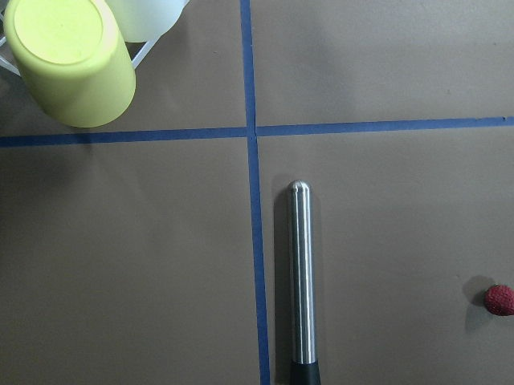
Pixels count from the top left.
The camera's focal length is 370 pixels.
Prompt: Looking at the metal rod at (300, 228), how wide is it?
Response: 2.1cm

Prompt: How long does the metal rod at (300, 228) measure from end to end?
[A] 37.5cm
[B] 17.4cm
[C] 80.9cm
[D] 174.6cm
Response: [B]

